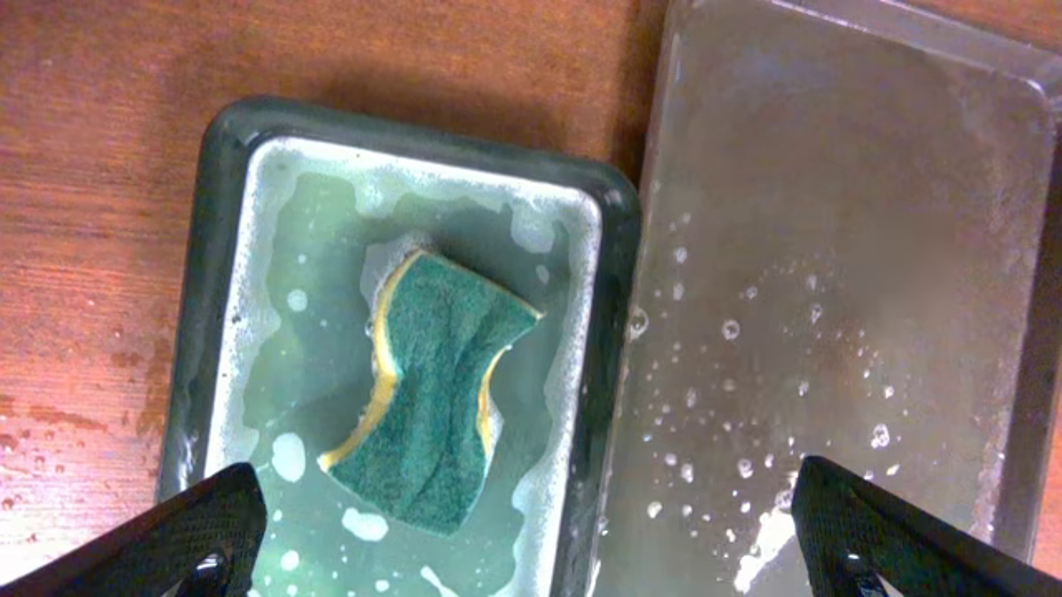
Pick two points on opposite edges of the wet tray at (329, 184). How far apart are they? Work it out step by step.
Real size: about 20.7 cm
Edges: (180, 333), (612, 399)
Size in the image = sqrt((612 - 180)^2 + (399 - 333)^2) = 437 px
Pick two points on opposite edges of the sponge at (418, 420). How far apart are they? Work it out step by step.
Real size: about 11.7 cm
Edges: (386, 512), (472, 272)
Size in the image = sqrt((472 - 386)^2 + (512 - 272)^2) = 255 px
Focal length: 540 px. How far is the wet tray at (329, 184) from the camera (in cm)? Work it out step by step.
Distance from the camera = focal length * real size / size in the image = 540 * 20.7 / 437 = 25.6 cm
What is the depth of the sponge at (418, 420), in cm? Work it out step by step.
Distance from the camera = focal length * real size / size in the image = 540 * 11.7 / 255 = 24.8 cm
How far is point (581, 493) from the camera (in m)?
0.28
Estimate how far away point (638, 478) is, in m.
0.30
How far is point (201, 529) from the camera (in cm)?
7.9
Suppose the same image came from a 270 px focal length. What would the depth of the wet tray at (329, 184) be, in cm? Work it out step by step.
Distance from the camera = focal length * real size / size in the image = 270 * 20.7 / 437 = 12.8 cm
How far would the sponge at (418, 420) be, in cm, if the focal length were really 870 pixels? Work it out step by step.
Distance from the camera = focal length * real size / size in the image = 870 * 11.7 / 255 = 39.9 cm
